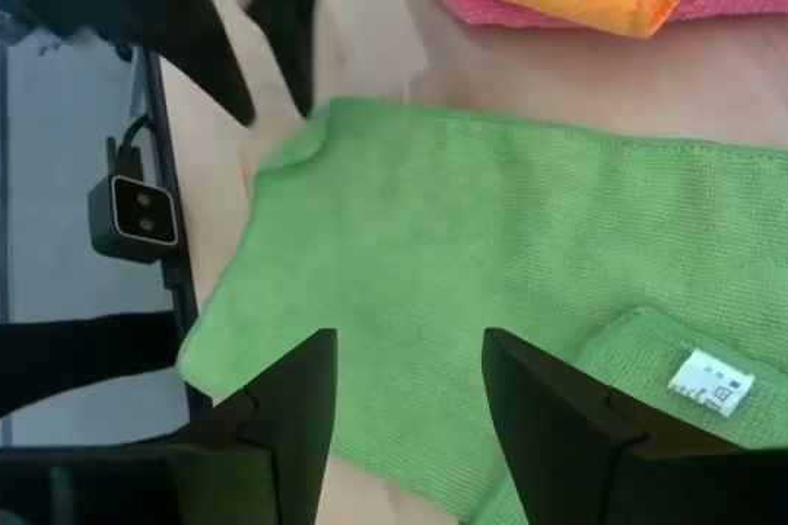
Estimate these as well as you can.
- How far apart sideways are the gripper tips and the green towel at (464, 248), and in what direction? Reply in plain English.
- 0.034 m right, roughly.
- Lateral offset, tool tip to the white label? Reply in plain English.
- Probably 0.116 m right.
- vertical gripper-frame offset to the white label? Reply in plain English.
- Just 0.047 m down.
